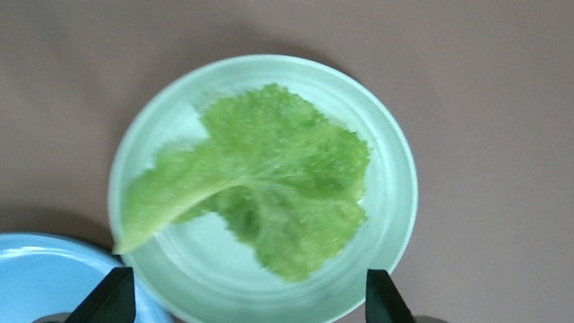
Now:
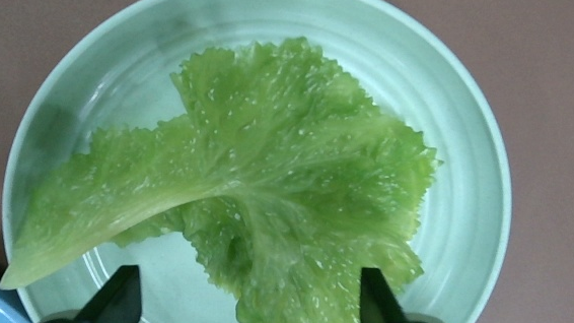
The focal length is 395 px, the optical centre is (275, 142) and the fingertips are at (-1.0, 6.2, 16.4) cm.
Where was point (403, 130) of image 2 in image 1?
[342, 133]
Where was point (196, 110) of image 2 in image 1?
[215, 136]
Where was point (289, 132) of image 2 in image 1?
[273, 142]
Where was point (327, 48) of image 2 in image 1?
[290, 87]
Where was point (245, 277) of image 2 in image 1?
[257, 234]
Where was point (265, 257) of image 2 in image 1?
[267, 219]
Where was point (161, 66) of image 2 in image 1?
[192, 112]
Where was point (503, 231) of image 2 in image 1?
[413, 188]
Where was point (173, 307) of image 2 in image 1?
[215, 260]
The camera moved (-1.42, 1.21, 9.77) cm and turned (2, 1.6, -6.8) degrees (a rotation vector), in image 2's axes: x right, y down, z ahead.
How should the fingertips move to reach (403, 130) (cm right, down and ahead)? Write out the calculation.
Same point in image 1: (342, 133)
Lens distortion: small
Corrected for the turn = (342, 133) rotated by (-2, -1.6, 6.8) degrees = (331, 154)
Shift in x = 331 - 403 = -72 px
Pixels from centre = 331 - 275 = 56 px
Depth = (focal length × move right - pixels from centre × move ahead) / shift = (395 × (-1.42) - 56 × 9.77) / (-72) = (-560.9 - 547.12) / (-72) = -1108.02 / (-72) = 15.4 cm
Right of the camera = (x - centre x) × depth / focal length = (403 - 275) × 15.4 / 395 = 5.0 cm
Down from the camera = (y - centre y) × depth / focal length = (130 - 142) × 15.4 / 395 = -0.5 cm
From the fingertips = (right, down, depth) - fingertips = (5.0, -0.5, 15.4) - (-1.0, 6.2, 16.4) = (6.0, -6.7, -1.0) cm
Would the fingertips close on that exact spot? no
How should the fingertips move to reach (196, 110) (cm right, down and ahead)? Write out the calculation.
Same point in image 1: (215, 136)
Lens distortion: small
Corrected for the turn = (215, 136) rotated by (-2, -1.6, 6.8) degrees = (204, 142)
Shift in y = 142 - 110 = 32 px
Pixels from centre = 142 - 142 = 0 px
Depth = (focal length × move down - pixels from centre × move ahead) / shift = (395 × 1.21 - 0 × 9.77) / 32 = (477.95 - 0) / 32 = 477.95 / 32 = 14.9 cm
Right of the camera = (x - centre x) × depth / focal length = (196 - 275) × 14.9 / 395 = -3.0 cm
Down from the camera = (y - centre y) × depth / focal length = (110 - 142) × 14.9 / 395 = -1.2 cm
From the fingertips = (right, down, depth) - fingertips = (-3.0, -1.2, 14.9) - (-1.0, 6.2, 16.4) = (-2.0, -7.4, -1.5) cm
Would the fingertips close on that exact spot? no
